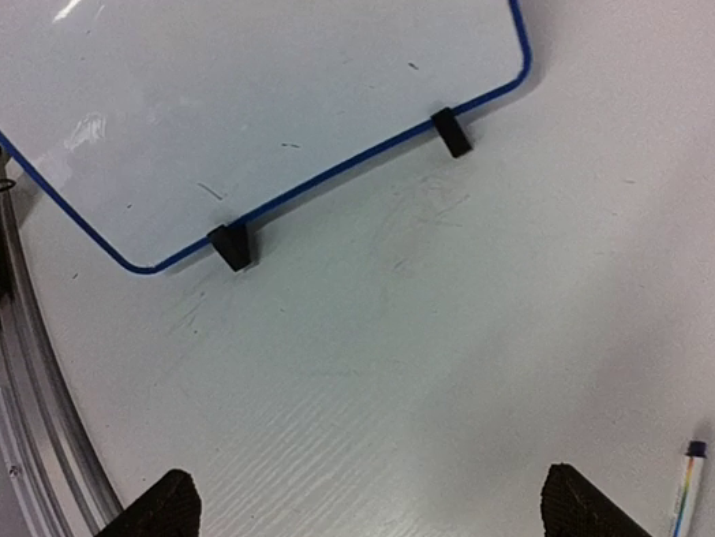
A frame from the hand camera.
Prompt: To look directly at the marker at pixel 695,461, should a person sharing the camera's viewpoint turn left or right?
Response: Right.

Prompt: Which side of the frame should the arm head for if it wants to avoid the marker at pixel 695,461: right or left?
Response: Left.

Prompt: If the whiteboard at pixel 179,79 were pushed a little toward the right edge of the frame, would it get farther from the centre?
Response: No.

